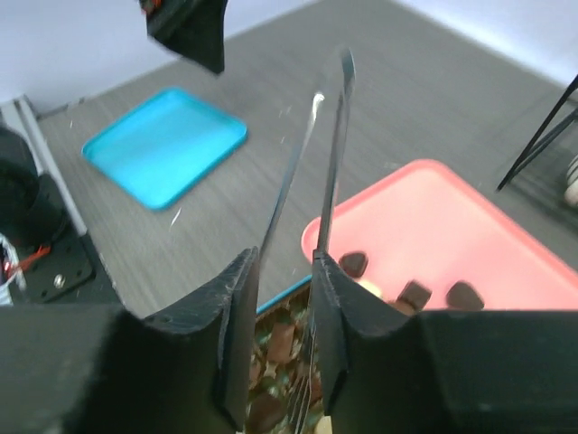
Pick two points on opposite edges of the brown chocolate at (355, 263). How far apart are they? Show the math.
Physical size: about 2.6 cm
Edge pixels: (346, 254), (363, 271)
Size in the image = sqrt((363 - 346)^2 + (271 - 254)^2) = 24 px
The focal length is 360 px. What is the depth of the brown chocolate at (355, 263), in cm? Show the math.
Depth = focal length * physical size / size in the image = 360 * 2.6 / 24 = 39.0 cm
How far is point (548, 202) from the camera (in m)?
0.430
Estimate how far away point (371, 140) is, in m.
0.505
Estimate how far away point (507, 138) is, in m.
0.494
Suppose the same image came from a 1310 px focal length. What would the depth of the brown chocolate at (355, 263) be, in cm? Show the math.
Depth = focal length * physical size / size in the image = 1310 * 2.6 / 24 = 141.9 cm
